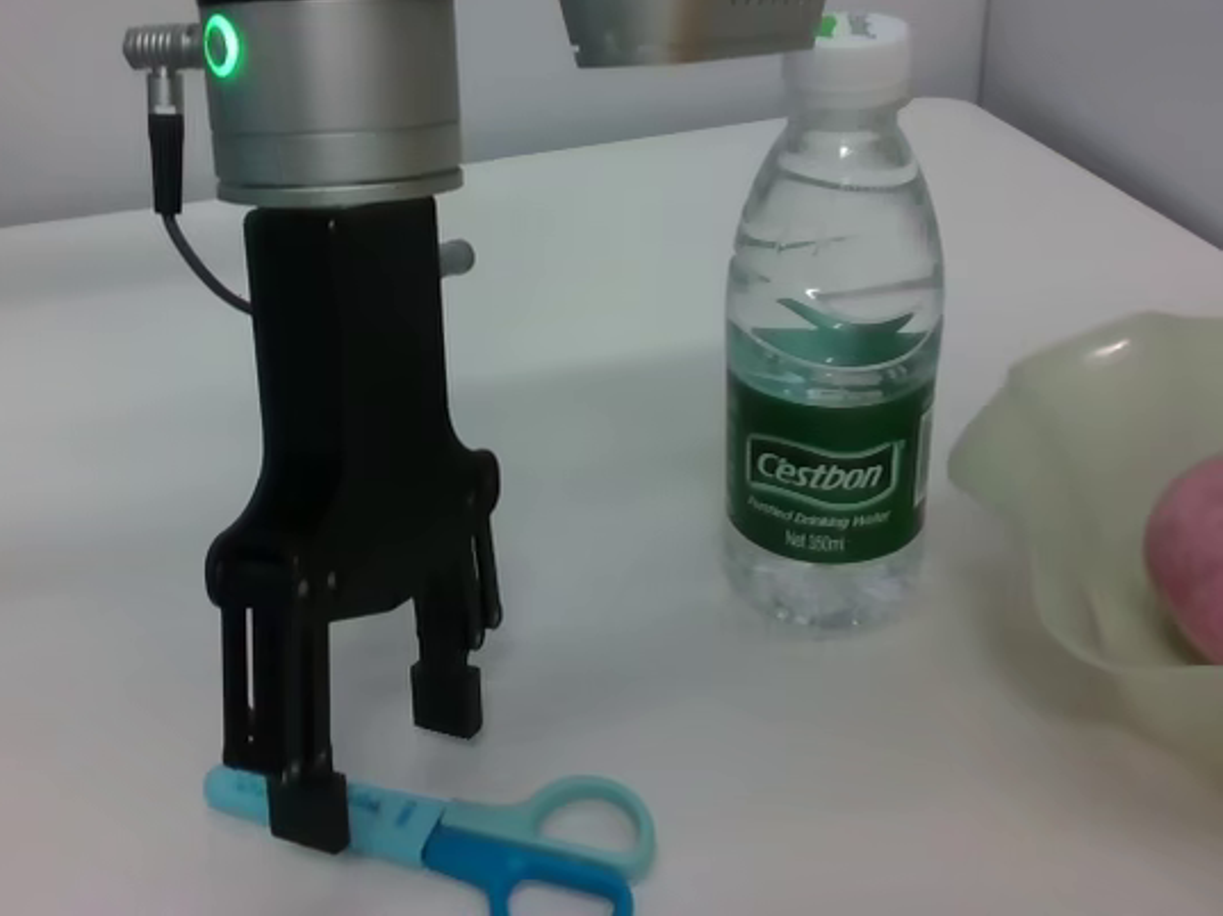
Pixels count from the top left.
From the camera's view, which side of the scissors should I push, right or left, to slide it toward the bottle at pixel (836, 279)?
Left.
Which side edge of the image is the scissors not nearer to than the bottle at pixel (836, 279), right or left?
Right.
If the items were numbered upward starting from the bottom of the picture, which of the scissors or the bottle at pixel (836, 279) gets the larger number?
The bottle.
